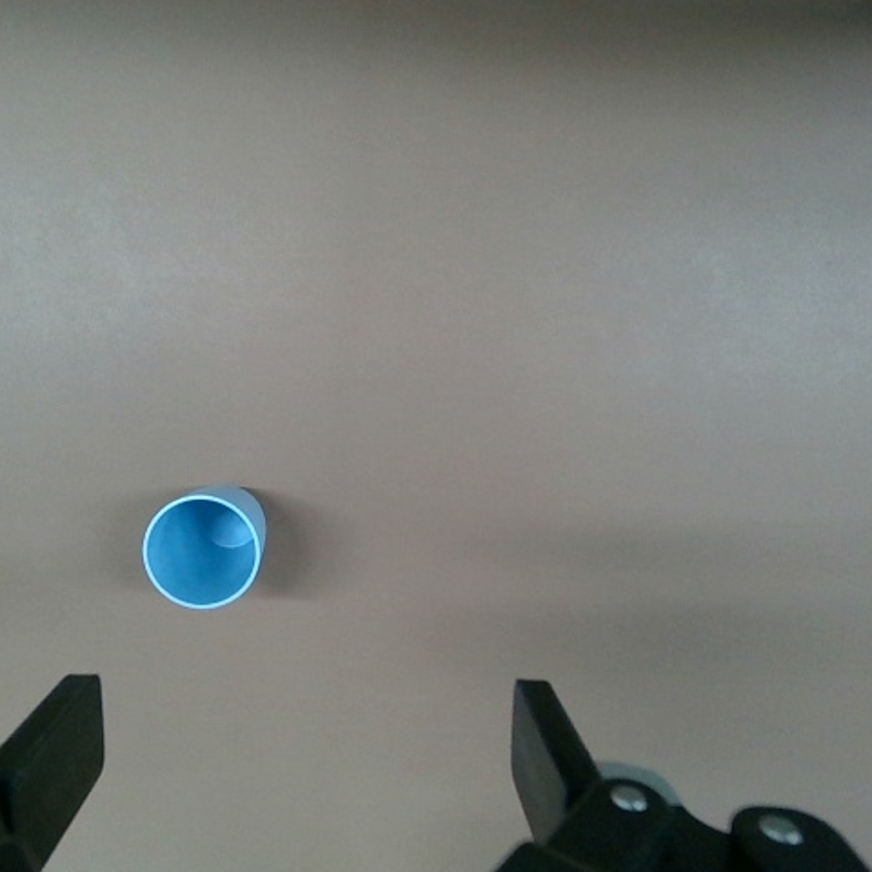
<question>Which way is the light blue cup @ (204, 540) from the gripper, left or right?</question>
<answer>I'd say left.</answer>
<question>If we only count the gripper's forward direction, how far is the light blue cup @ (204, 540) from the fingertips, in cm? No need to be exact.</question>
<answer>39 centimeters.</answer>
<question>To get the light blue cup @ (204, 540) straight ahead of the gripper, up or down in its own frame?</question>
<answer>Go down.</answer>
